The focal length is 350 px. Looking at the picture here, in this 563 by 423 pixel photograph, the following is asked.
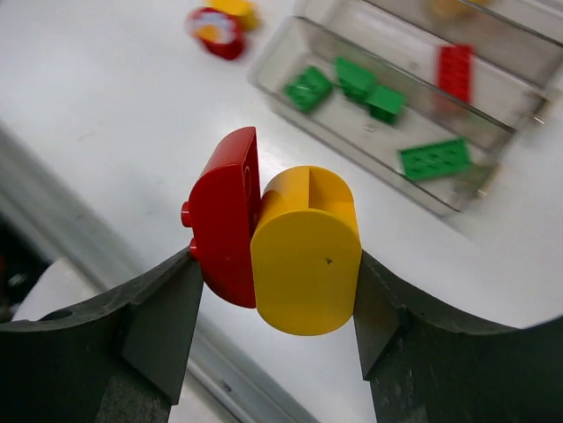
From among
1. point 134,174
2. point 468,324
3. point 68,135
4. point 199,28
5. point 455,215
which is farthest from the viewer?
point 68,135

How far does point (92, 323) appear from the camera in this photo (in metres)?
0.07

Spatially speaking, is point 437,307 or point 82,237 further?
point 82,237

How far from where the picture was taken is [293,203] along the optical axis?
114 millimetres

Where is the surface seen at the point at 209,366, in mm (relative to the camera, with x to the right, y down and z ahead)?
(-79, 169, 381)

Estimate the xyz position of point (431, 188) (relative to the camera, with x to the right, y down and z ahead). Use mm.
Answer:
(147, -23, 337)

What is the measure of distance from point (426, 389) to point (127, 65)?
1.599 ft

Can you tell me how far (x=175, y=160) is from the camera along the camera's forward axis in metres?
0.41

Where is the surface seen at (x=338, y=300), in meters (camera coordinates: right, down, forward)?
(0.021, 0.032, 0.127)

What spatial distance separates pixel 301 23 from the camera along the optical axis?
33.5 centimetres

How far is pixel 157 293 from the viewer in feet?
0.32

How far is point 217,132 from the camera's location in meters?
0.40

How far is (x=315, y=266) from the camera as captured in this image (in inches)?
4.74

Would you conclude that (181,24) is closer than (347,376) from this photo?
No

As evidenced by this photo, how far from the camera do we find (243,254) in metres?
0.12

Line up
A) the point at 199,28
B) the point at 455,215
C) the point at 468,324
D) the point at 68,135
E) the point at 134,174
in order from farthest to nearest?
the point at 68,135 → the point at 134,174 → the point at 199,28 → the point at 455,215 → the point at 468,324

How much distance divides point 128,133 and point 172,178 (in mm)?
86

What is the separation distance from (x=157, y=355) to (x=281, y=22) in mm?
395

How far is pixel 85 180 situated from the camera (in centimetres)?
43.5

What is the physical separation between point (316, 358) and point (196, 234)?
10.65 inches

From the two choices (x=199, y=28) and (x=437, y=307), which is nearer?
(x=437, y=307)

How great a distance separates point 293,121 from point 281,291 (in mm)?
283

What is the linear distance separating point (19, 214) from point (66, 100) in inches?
6.31
